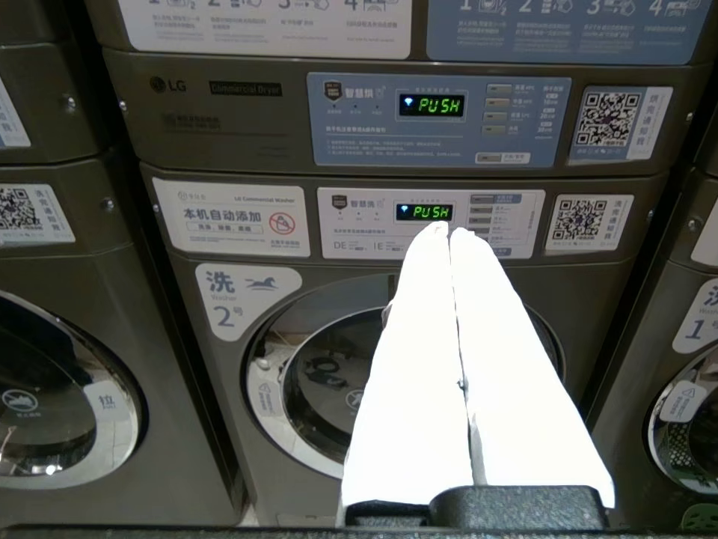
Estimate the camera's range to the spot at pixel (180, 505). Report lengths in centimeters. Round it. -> 112 cm
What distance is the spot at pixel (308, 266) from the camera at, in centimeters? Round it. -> 68 cm
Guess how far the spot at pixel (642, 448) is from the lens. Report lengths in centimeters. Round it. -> 87 cm
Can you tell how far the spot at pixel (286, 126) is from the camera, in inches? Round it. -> 22 in
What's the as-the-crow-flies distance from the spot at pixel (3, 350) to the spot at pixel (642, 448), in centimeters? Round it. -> 112 cm
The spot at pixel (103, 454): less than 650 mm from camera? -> No
